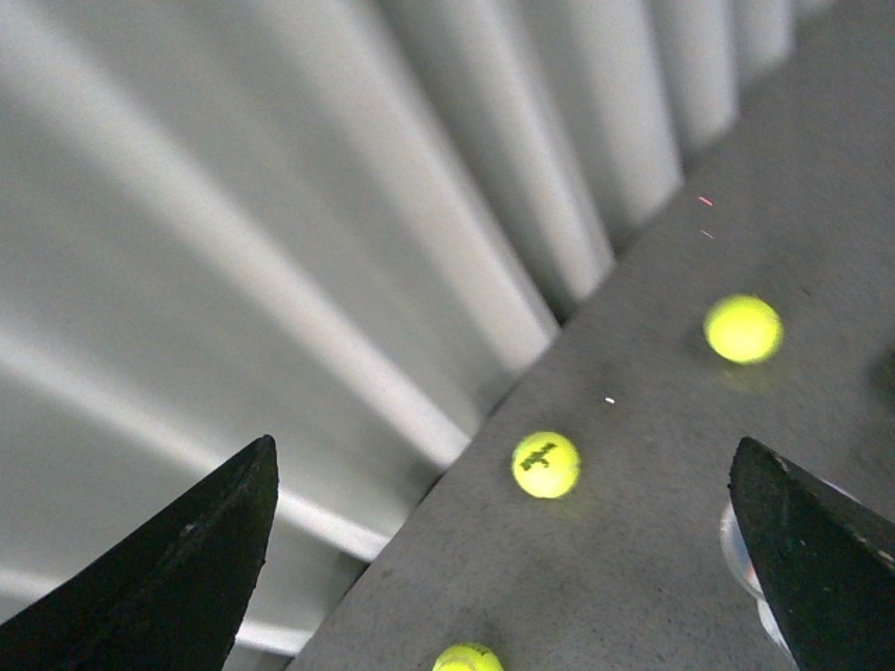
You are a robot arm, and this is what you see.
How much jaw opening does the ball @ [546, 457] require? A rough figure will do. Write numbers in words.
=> Three inches.
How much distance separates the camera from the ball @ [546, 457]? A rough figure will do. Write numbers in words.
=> Twenty-three inches.
